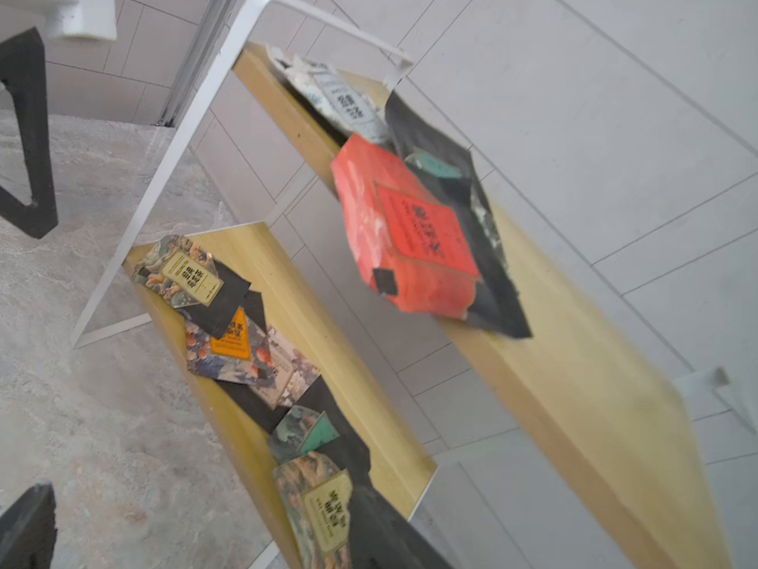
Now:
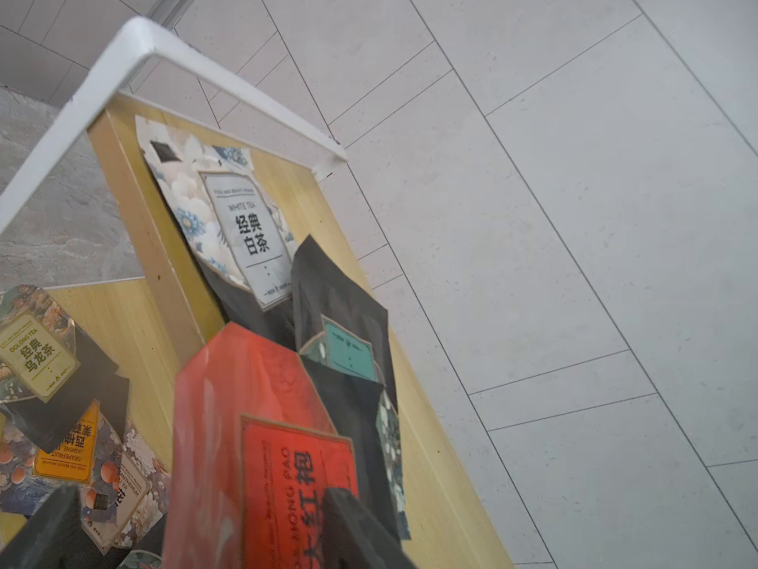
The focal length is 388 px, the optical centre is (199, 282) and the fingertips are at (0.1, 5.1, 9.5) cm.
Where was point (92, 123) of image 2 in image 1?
[235, 61]
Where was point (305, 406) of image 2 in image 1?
[414, 186]
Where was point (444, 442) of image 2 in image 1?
[554, 269]
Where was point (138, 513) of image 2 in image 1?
[292, 384]
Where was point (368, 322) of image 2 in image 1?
[453, 157]
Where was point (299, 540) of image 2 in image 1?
[424, 240]
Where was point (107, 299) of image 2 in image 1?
[228, 240]
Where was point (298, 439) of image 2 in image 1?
[413, 199]
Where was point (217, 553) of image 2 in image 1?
[376, 231]
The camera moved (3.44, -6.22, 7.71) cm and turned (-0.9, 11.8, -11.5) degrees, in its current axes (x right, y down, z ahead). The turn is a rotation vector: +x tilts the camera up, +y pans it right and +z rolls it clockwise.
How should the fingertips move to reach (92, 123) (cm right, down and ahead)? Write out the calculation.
In image 1: (235, 61)
Lens distortion: small
Corrected for the turn = (235, 61) rotated by (0.9, -11.8, 11.5) degrees = (199, 59)
Shift in x = 199 − 92 = 107 px
Pixels from centre = 199 − 199 = 0 px
Depth = (focal length × move right − pixels from centre × move ahead) / shift = (388 × 3.44 − 0 × 7.71) / 107 = (1334.72 − 0) / 107 = 1334.72 / 107 = 12.5 cm
Right of the camera ≈ -3.4 cm
Down from the camera ≈ -4.7 cm
Offset = (right, down, depth) − fingertips = (-3.4, -4.7, 12.5) − (0.1, 5.1, 9.5) = (-3.5, -9.8, 3.0) cm
Between the fingers? no
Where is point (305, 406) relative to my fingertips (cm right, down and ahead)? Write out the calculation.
In image 1: (414, 186)
Lens distortion: small, but non-square pixels can throw off triangulation
Depth ≈ 11.7 cm
Right of the camera ≈ 3.2 cm
Down from the camera ≈ 3.5 cm
Offset = (right, down, depth) − fingertips = (3.2, 3.5, 11.7) − (0.1, 5.1, 9.5) = (3.1, -1.6, 2.2) cm
Between the fingers? no
